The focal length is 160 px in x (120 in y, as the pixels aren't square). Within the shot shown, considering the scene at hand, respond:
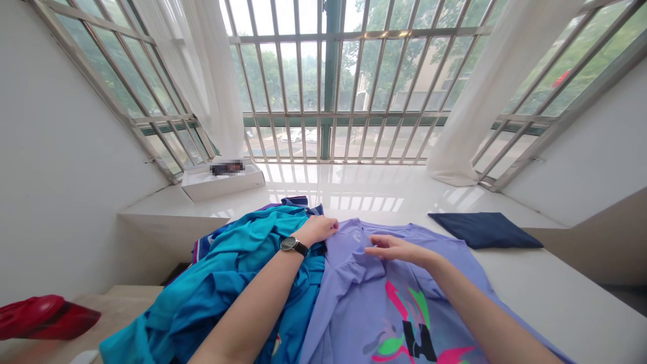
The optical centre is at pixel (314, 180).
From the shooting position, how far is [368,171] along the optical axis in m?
1.212

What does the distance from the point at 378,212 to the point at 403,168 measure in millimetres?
619

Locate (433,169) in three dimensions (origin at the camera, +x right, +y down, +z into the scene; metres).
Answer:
(0.691, -0.087, 0.909)

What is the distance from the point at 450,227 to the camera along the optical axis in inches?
18.54

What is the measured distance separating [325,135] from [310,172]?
38.7 cm

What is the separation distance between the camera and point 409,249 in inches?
12.35

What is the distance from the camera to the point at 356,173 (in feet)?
4.014

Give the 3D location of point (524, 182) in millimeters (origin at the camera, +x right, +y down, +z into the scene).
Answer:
(925, 7, 687)

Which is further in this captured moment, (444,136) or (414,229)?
(444,136)

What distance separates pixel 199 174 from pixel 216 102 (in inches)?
20.08

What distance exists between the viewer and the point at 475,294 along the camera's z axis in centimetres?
24.6

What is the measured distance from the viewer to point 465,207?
99.8 cm

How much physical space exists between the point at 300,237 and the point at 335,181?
3.281 ft

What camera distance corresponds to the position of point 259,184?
2.854ft

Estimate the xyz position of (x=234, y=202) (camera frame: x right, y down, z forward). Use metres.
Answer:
(-0.428, 0.152, 0.829)

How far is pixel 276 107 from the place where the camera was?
0.929m

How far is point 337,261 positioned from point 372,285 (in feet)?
0.304

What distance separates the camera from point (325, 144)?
112.6cm

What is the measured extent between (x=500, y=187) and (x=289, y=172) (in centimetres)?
124.2
